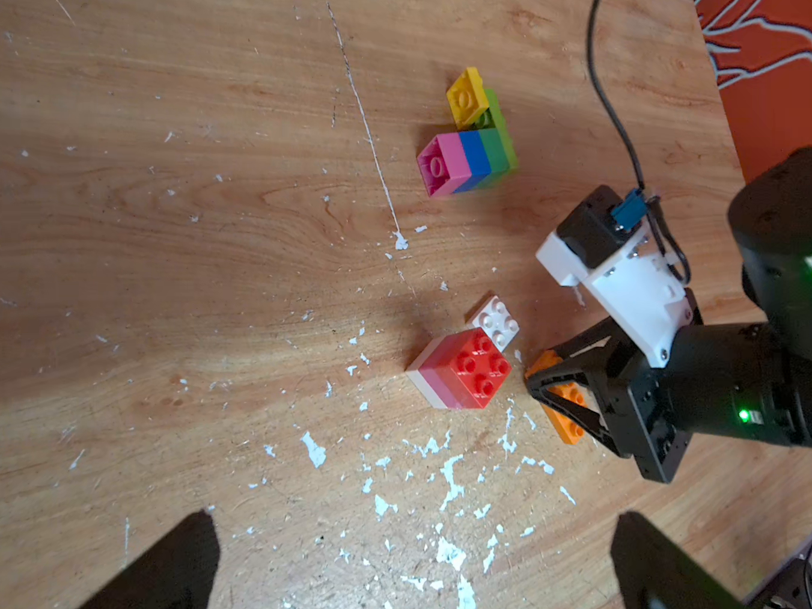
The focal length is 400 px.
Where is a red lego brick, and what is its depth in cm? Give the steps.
Position in the image: (463, 368)
Edges: (437, 393), (496, 348)
Apparent span = sqrt((496 - 437)**2 + (393 - 348)**2) = 74 px
Actual span ~ 4.4 cm
Depth = focal length * actual span / apparent span = 400 * 4.4 / 74 = 23.8 cm
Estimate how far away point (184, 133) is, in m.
0.235
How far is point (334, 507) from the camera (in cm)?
23.3
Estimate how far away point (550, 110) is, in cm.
39.0
